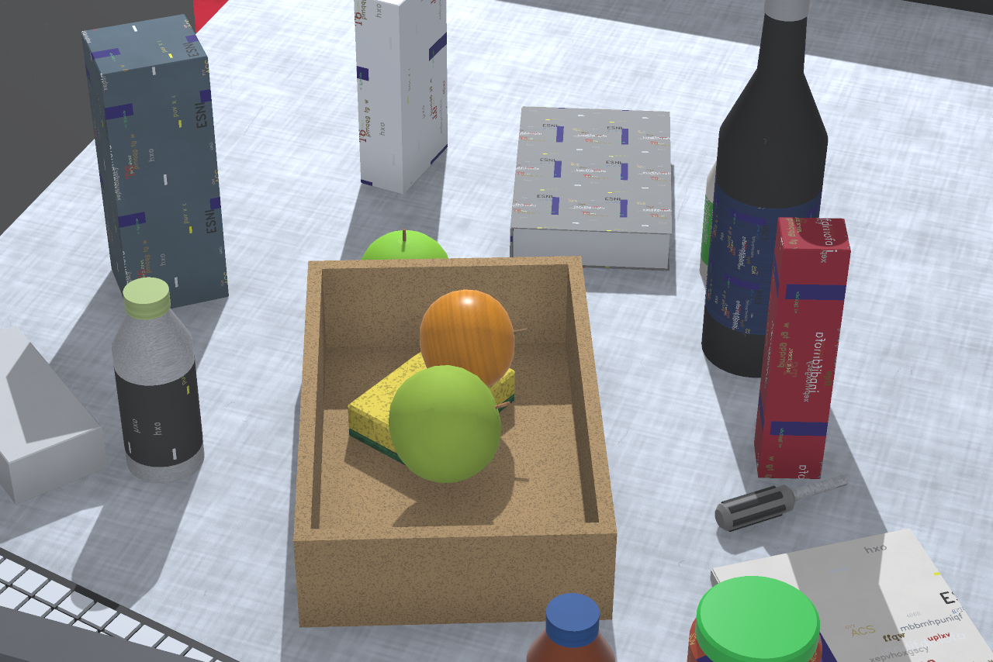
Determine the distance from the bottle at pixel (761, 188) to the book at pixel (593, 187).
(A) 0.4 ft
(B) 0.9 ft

B

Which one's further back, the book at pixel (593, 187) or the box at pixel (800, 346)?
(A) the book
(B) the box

A

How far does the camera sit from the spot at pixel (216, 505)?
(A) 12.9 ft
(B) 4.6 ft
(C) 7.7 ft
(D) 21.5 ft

B

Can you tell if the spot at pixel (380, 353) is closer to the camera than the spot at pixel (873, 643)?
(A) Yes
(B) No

B

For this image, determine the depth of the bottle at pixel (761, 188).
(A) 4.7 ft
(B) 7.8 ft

A

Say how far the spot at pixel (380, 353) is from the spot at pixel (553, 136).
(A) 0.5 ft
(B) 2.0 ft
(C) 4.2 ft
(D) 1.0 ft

D

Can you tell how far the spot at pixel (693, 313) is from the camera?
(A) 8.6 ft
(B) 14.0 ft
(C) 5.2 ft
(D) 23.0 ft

C

